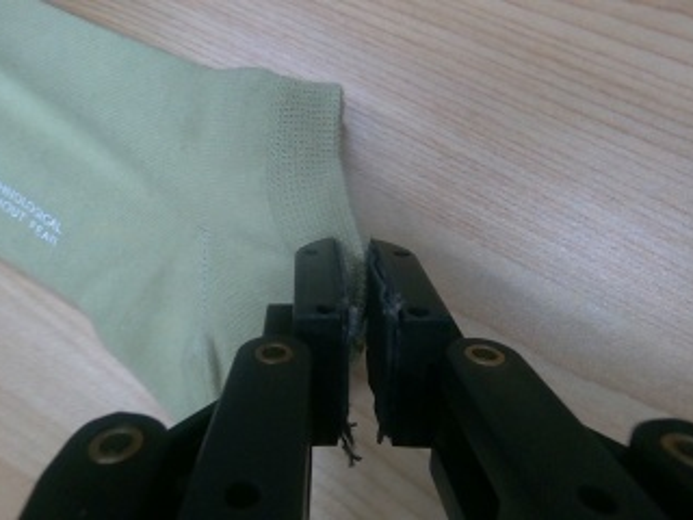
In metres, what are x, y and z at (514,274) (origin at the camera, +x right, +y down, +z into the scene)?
(0.045, 0.004, 0.132)

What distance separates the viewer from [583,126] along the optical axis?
0.14 m

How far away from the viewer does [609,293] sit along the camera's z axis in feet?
0.43

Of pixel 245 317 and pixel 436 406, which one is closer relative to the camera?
pixel 436 406

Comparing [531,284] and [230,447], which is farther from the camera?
[531,284]

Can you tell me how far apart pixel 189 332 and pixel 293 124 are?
0.06 m

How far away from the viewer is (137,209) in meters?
0.12

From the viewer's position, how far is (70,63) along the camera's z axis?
0.459 feet

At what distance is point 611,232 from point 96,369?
148mm

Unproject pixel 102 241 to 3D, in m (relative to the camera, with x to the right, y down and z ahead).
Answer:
(-0.065, -0.005, 0.119)

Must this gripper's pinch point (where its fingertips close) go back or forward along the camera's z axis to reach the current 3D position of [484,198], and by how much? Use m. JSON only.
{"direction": "forward", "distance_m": 0.023}

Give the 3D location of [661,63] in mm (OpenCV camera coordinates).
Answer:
(89, -55, 141)

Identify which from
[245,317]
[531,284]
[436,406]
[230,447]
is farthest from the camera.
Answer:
[531,284]

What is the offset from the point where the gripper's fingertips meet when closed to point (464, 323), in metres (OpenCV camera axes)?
(0.033, 0.011, 0.017)

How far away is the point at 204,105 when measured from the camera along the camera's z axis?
4.94 inches

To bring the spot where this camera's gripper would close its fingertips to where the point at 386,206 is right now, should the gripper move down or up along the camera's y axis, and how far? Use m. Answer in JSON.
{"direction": "up", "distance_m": 0.021}

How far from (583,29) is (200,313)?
0.14 m

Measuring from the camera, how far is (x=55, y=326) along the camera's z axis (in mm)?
131

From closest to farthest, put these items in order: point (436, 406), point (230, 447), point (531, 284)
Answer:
point (230, 447), point (436, 406), point (531, 284)

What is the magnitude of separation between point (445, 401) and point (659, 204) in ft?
0.32

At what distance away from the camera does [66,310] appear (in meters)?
0.13

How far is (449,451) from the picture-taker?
7.4cm

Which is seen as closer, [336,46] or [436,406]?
[436,406]

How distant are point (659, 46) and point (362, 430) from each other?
136 mm

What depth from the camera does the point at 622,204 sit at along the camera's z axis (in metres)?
0.14

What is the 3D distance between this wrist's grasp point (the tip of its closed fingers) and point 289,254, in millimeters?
15

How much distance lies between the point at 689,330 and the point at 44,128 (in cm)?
18.9
